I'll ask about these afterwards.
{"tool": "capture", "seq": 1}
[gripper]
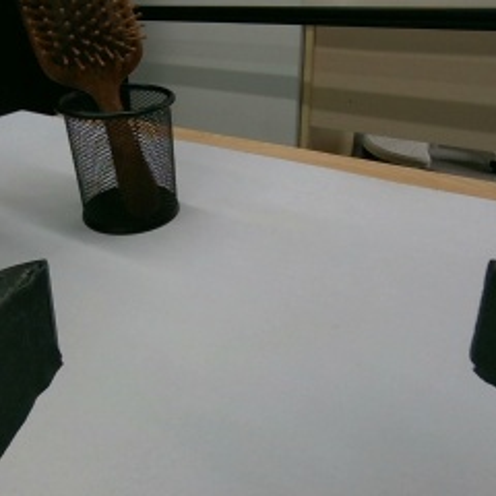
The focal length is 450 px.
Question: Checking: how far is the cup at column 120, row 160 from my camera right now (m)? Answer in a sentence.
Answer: The estimated depth of the cup at column 120, row 160 from the camera is 0.328 m.

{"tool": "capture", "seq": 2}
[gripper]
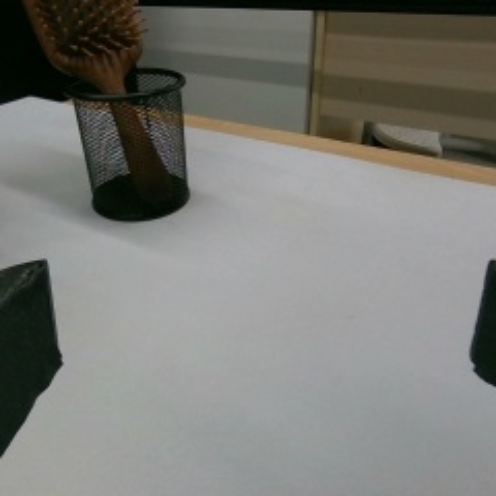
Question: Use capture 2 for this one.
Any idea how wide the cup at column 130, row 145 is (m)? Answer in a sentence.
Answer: A grasp on the cup at column 130, row 145 requires a jaw opening of about 0.075 m.

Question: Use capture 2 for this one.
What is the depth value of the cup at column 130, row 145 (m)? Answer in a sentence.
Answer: From where the picture was taken, the cup at column 130, row 145 is about 0.323 m away.

